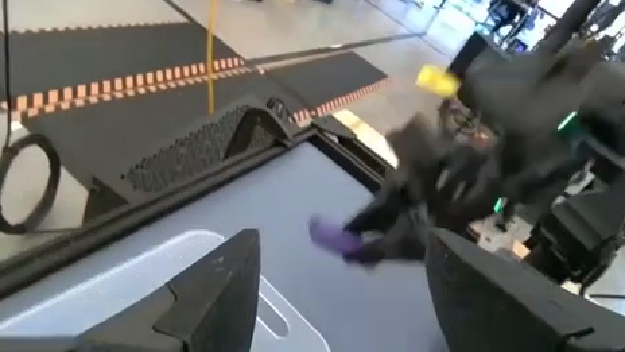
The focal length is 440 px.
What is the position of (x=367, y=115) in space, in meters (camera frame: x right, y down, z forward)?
(0.354, -0.395, 2.863)

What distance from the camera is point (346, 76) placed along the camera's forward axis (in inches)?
125.76

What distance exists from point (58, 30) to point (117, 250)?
2.083 m

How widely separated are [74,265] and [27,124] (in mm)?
1449

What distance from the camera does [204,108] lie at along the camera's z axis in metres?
2.074

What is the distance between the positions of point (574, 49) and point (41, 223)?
4.505 ft

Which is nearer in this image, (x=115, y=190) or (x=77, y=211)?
(x=115, y=190)

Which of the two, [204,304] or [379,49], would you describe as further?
[379,49]

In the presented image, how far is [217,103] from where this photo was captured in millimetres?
2170

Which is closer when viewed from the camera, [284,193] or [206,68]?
[284,193]

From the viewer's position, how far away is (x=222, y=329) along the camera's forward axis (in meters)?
0.072

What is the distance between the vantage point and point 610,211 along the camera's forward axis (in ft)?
1.674

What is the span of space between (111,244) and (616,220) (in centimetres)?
53.6

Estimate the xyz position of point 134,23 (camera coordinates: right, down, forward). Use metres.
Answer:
(-0.982, -0.836, 2.371)

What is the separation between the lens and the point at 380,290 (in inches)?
18.63

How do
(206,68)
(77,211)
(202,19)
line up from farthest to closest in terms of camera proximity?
1. (202,19)
2. (206,68)
3. (77,211)

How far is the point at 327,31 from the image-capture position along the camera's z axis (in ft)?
12.247

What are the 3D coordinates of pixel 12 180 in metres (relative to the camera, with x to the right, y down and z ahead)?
(-0.902, 0.012, 1.281)

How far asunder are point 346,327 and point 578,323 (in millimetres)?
372

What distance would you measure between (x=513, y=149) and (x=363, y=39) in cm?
388.6

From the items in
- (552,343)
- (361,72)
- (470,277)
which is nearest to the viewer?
(552,343)

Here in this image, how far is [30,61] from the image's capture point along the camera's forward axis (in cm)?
175.3

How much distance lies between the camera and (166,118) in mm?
1882
